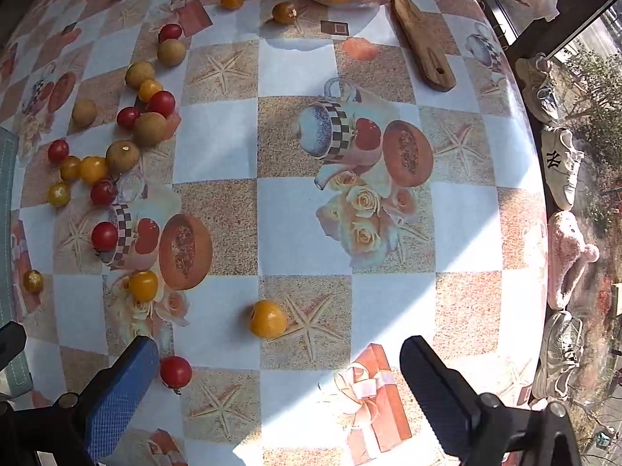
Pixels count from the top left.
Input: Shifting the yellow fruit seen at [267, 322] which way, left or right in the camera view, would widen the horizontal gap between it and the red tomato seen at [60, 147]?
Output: Right
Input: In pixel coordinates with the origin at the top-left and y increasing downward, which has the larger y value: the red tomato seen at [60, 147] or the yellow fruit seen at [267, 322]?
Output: The yellow fruit
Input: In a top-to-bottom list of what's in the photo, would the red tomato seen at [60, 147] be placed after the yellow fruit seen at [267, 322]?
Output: No
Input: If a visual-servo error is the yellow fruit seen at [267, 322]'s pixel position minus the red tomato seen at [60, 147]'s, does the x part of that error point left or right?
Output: Right
